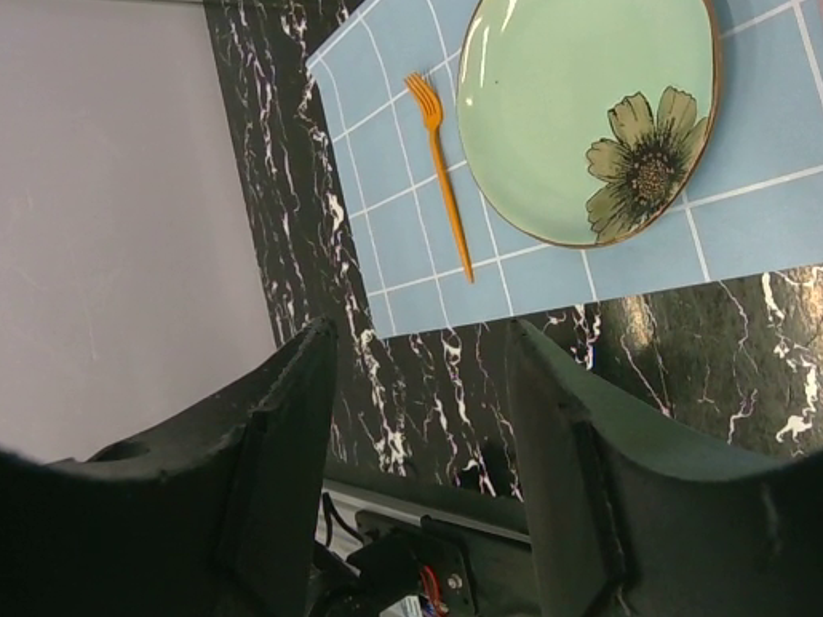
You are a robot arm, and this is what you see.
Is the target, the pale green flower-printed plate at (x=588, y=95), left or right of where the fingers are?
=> right
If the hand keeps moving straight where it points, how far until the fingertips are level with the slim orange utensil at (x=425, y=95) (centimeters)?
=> 35.5 centimeters
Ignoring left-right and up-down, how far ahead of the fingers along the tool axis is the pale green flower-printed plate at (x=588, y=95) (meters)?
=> 0.250 meters
